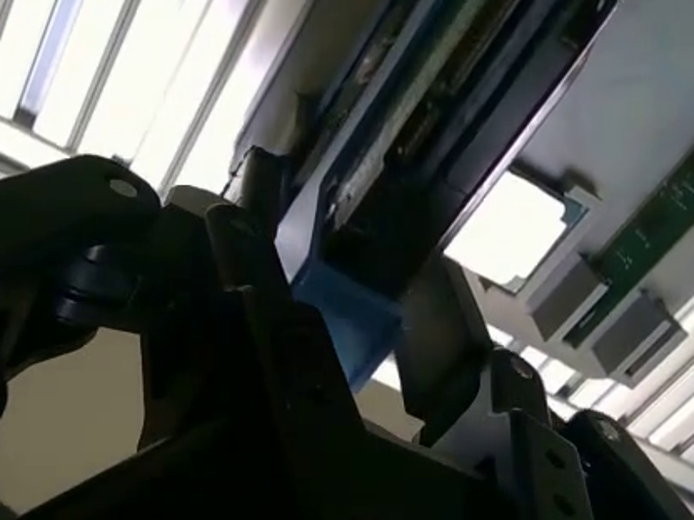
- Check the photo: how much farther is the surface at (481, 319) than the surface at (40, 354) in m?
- ~0.047 m.
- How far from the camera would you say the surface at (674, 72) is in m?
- ~0.245 m.
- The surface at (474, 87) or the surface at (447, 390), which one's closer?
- The surface at (474, 87).
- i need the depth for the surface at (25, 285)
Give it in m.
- ~0.084 m.
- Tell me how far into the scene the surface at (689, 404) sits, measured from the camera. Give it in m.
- ~0.337 m.
